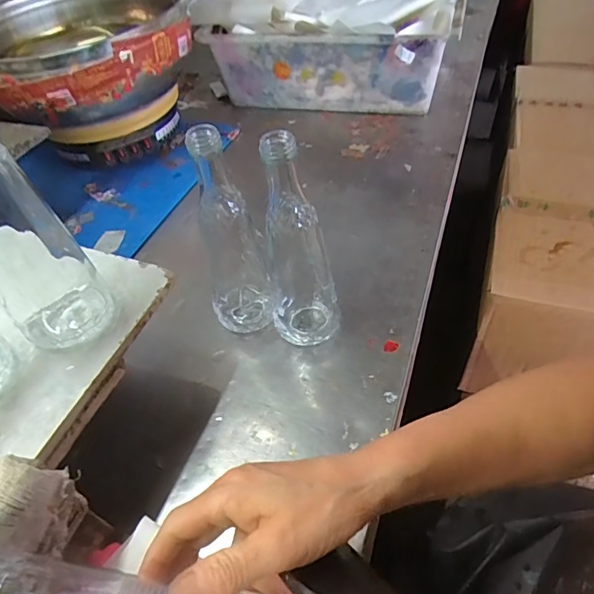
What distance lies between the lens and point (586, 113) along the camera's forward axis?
35.02 inches

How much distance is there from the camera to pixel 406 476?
9.81 inches

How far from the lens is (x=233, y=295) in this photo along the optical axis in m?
0.479

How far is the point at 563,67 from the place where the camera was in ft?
3.389

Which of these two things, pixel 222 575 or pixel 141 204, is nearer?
pixel 222 575

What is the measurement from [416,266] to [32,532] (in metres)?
0.431

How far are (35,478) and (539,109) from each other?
3.390ft

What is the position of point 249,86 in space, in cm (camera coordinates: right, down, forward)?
(-8.5, -37.5, 81.9)

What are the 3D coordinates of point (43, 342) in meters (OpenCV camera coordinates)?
(-0.190, 0.034, 0.344)

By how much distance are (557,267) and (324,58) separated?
475 millimetres

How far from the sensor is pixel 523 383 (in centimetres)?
29.9

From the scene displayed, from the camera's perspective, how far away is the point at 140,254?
1.980 ft

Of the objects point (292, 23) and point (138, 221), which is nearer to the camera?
point (138, 221)

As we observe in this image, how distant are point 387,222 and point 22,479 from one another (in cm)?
47.1

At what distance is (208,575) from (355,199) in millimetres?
495

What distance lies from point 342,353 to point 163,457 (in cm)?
38.2

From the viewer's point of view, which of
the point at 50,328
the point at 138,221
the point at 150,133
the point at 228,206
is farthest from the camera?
the point at 150,133

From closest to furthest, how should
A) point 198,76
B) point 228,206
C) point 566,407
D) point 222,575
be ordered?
point 222,575, point 566,407, point 228,206, point 198,76

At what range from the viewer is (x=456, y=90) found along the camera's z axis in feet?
2.727

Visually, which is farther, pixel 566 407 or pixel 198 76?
pixel 198 76

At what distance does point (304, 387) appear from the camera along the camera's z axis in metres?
0.440

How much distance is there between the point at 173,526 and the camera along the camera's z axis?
25.5 centimetres

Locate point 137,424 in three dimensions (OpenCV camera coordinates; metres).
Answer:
(-0.240, 0.192, 0.692)
